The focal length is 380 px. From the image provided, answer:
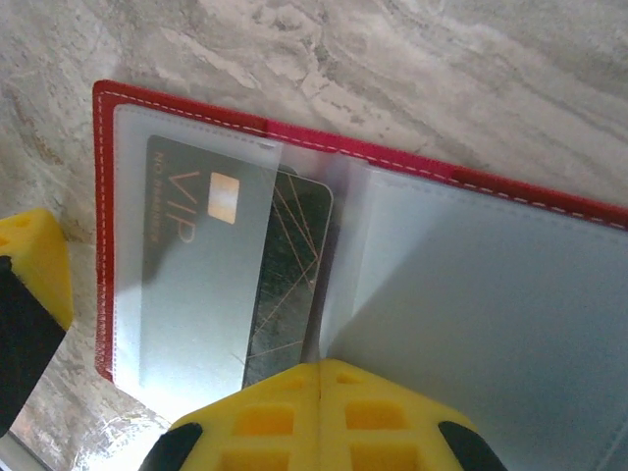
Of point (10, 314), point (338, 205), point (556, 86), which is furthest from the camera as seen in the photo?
point (10, 314)

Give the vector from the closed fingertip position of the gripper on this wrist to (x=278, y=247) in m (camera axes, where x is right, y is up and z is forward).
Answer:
(-0.010, 0.032, 0.003)

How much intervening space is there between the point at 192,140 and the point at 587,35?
0.087 meters

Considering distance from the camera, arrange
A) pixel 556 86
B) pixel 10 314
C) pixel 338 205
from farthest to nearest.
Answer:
pixel 10 314
pixel 338 205
pixel 556 86

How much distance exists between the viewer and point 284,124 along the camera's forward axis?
0.296 feet

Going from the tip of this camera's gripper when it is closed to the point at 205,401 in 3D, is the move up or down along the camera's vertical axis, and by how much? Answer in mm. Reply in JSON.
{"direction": "down", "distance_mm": 18}

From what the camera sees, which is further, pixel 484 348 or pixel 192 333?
pixel 192 333

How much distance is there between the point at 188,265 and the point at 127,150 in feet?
0.129

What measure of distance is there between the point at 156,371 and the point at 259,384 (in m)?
0.070

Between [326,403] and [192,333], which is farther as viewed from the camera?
[192,333]

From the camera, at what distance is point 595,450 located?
75mm

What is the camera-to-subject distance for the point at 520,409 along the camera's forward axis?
0.260 ft

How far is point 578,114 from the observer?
6.6 cm

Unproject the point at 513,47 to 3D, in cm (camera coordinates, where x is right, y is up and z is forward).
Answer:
(3.5, 3.4, 6.8)

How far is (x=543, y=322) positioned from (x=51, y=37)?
0.518 feet

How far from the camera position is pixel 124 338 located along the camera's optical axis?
0.137m

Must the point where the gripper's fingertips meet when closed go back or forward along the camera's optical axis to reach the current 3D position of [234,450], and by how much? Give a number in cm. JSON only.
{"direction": "back", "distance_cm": 3.5}

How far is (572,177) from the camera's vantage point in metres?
0.068

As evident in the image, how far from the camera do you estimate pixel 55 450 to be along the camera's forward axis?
18.9cm

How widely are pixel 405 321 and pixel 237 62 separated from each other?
0.073m

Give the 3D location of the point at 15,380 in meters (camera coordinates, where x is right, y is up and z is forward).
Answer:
(-0.090, -0.043, 0.114)

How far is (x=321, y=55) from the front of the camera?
8.4cm

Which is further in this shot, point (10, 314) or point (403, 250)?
point (10, 314)

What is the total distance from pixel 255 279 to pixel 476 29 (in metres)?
0.074

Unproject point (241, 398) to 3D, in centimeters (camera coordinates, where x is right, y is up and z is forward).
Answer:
(-1.4, -3.1, 7.3)

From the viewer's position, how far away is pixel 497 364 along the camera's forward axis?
7.9cm

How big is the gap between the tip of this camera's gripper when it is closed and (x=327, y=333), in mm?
12
